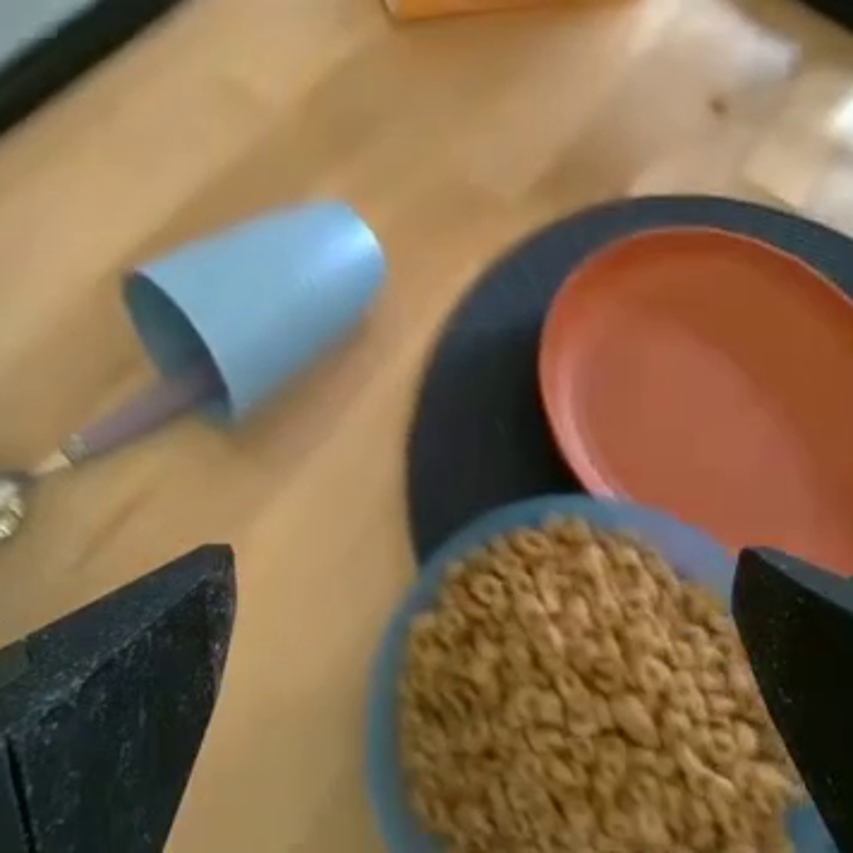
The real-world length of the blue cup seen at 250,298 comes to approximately 0.120 m.
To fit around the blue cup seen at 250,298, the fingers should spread 0.067 m.
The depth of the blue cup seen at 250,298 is 0.320 m.
